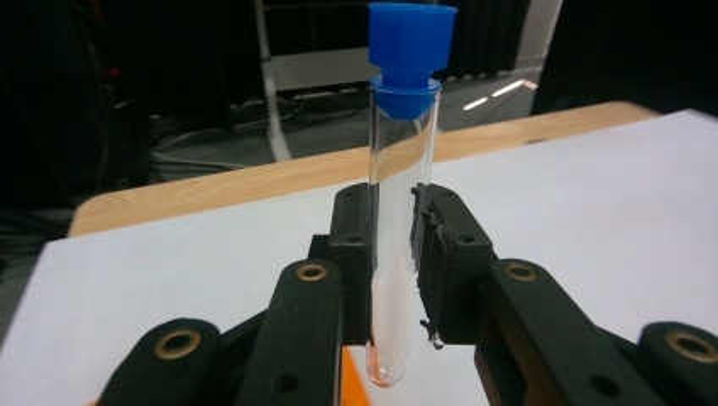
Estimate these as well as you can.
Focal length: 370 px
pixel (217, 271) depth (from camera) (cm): 28.2
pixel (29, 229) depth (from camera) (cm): 108.9
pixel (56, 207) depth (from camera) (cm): 114.3
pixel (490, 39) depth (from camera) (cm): 232.1
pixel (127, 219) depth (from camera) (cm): 36.1
